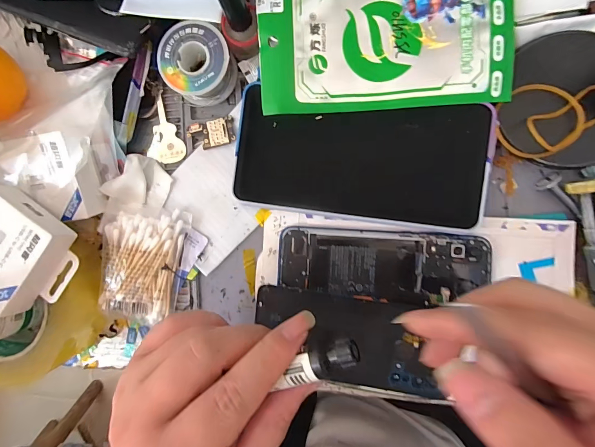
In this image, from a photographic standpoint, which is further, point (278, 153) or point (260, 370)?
point (278, 153)

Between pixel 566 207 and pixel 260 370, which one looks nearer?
pixel 260 370

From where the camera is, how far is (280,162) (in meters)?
0.250

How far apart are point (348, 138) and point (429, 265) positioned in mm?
116

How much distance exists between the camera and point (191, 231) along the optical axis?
25.5 centimetres

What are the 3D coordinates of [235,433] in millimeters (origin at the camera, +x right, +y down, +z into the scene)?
(-27, 89, 135)

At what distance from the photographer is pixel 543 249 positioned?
0.811ft

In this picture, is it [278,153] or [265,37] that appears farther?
[278,153]

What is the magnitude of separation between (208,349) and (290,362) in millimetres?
40

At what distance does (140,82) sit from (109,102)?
0.030 m

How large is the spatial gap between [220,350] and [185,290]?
0.128 meters

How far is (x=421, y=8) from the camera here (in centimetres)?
22.3

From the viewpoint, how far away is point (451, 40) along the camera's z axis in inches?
8.75

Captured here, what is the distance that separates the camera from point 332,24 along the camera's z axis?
0.732 ft

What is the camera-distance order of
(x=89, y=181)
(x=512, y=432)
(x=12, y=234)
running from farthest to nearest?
(x=89, y=181), (x=12, y=234), (x=512, y=432)

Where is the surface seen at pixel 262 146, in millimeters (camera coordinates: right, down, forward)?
(-29, -62, 246)

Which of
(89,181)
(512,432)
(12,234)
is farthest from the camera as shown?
(89,181)

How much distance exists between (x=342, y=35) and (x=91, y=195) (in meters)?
0.232

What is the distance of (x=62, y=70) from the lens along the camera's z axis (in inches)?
9.34

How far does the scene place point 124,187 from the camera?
10.02 inches

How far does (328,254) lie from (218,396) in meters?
0.134

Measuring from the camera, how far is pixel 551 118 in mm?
228

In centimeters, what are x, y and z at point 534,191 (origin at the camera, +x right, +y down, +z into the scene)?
(18.3, -2.5, 25.3)
